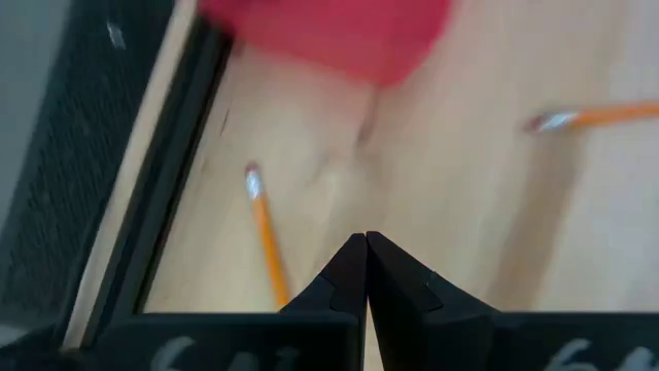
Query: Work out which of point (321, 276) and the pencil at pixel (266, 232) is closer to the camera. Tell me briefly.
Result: Point (321, 276).
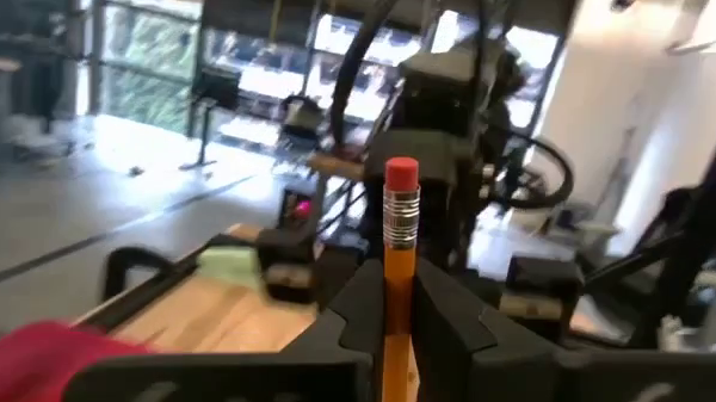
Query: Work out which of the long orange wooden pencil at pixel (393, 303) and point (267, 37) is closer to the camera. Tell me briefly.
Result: The long orange wooden pencil at pixel (393, 303).
